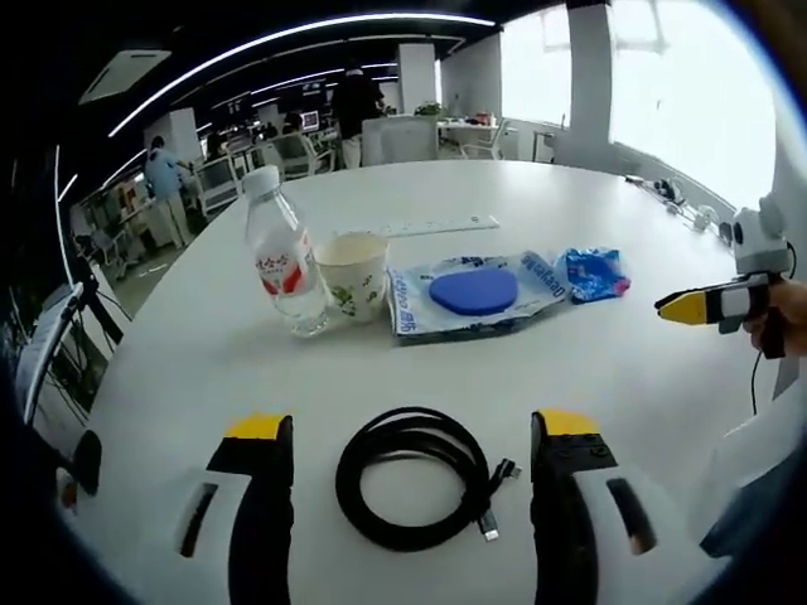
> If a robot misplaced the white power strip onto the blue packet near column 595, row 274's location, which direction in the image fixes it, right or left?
left
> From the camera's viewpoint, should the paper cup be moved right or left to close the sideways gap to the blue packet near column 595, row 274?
right
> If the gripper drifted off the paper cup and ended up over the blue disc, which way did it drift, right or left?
right
